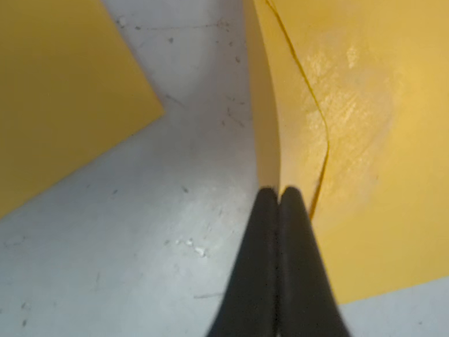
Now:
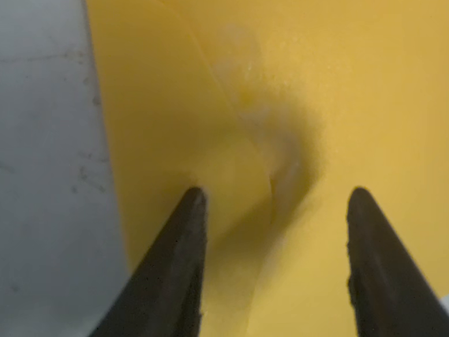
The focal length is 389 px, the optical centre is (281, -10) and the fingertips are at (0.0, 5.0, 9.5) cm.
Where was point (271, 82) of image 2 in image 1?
[372, 49]
